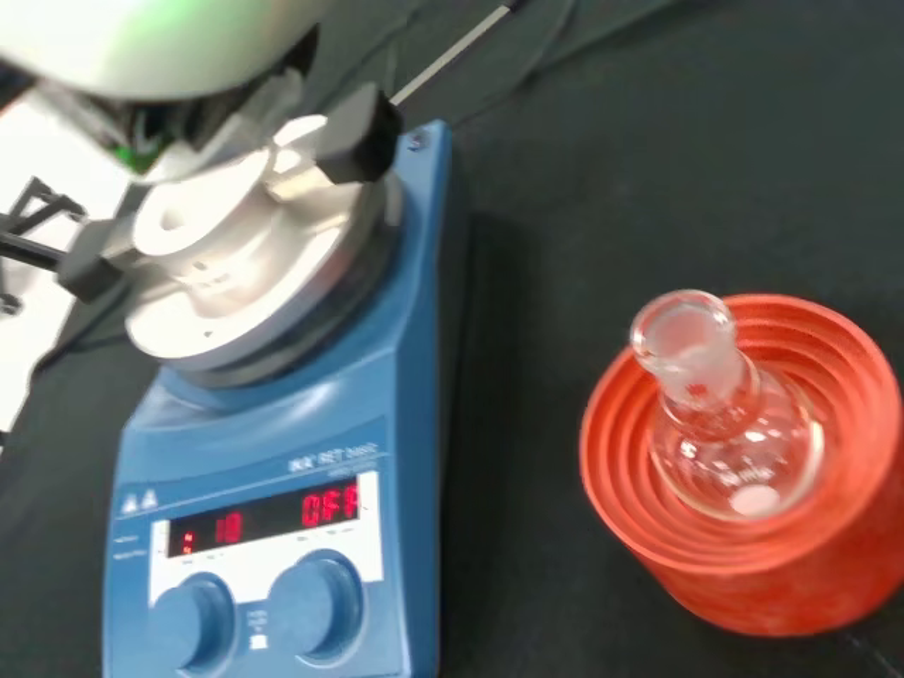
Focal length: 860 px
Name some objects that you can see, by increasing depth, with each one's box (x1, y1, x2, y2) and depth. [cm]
red flask stand: [581, 295, 904, 636]; 23.1 cm
clear glass flask: [630, 291, 825, 520]; 24.6 cm
thin metal rod: [391, 6, 513, 106]; 58.7 cm

